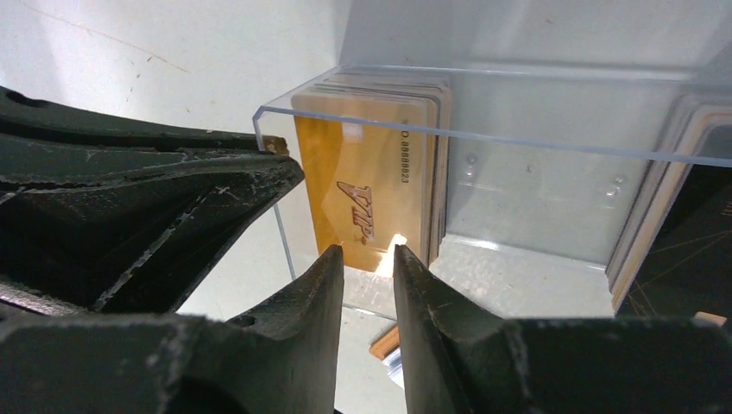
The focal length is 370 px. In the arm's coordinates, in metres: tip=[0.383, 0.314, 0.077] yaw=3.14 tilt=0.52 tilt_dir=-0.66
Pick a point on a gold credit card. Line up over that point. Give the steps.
Gold credit card: pixel (364, 159)
Spot straight below the gripper: (383, 229)
Error right in the picture ≈ -0.008 m
Error up in the picture ≈ 0.032 m
Picture right, in the arm's axes = (cos(yaw), sin(yaw)) = (cos(3.14), sin(3.14)) = (-1.000, 0.002)
Picture up, in the arm's axes = (-sin(yaw), cos(yaw)) = (-0.002, -1.000)
Move = error right × picture right + error up × picture up = -0.008 × (-1.000, 0.002) + 0.032 × (-0.002, -1.000) = (0.008, -0.032) m
Goal = tip + move = (0.383, 0.314) + (0.008, -0.032) = (0.391, 0.282) m
Distance to move = √(0.008² + (-0.032)²) = 0.033 m
Lined up before moving (within 0.02 m)? 0.033 ≥ 0.02, so no
